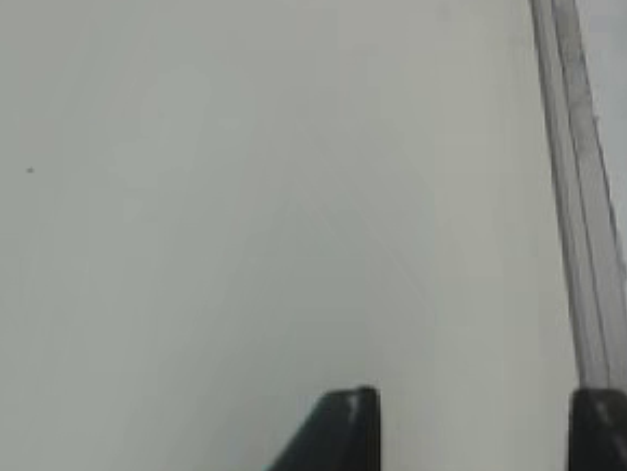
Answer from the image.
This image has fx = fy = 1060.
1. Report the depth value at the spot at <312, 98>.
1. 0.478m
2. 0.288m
1
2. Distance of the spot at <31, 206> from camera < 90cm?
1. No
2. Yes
2
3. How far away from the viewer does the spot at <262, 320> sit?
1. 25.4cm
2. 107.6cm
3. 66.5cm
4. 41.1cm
4
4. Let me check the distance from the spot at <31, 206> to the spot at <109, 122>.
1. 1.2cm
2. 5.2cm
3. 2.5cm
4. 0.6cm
2
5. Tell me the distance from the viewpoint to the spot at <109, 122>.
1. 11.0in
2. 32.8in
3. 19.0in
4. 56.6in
3
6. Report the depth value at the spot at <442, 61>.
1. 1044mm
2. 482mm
2
